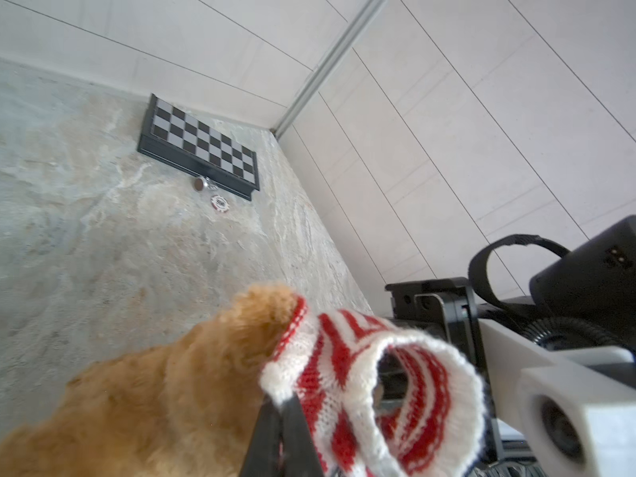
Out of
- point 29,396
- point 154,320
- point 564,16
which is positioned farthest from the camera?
point 564,16

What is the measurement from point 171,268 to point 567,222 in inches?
29.49

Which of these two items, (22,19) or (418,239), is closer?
(22,19)

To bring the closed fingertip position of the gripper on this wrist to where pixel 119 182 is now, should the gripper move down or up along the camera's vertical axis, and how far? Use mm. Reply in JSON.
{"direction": "up", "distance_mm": 142}

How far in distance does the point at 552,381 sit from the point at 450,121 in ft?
2.25

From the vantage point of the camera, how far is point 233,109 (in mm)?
745

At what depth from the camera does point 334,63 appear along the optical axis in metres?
0.80

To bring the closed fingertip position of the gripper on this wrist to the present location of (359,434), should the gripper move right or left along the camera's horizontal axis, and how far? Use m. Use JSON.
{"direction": "right", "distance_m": 0.027}

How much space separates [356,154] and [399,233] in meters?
0.25

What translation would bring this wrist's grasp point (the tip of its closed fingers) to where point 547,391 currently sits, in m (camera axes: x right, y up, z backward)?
(0.094, 0.006, -0.014)

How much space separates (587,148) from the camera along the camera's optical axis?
58.0 cm

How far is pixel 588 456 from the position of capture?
0.305 feet

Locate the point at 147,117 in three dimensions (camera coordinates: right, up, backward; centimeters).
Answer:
(-31.7, 20.9, -46.4)

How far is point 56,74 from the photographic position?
1.407ft

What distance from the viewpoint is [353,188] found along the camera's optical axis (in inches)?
32.52

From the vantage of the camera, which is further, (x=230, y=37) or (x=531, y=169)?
(x=531, y=169)

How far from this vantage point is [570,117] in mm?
587

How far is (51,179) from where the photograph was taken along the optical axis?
0.33 metres

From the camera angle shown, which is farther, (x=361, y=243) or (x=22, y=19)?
(x=361, y=243)

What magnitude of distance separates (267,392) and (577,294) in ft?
0.63

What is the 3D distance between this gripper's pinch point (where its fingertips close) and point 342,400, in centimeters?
2.3

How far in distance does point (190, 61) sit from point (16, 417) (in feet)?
2.08

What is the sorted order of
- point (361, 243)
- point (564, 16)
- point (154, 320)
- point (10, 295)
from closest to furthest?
point (10, 295) → point (154, 320) → point (564, 16) → point (361, 243)

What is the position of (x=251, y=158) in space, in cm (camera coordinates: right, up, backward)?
(-16.7, 18.1, -64.0)

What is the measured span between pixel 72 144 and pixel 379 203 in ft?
2.27

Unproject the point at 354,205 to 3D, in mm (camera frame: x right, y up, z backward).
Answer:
(102, 88, -830)

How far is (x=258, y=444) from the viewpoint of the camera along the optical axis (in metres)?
0.06
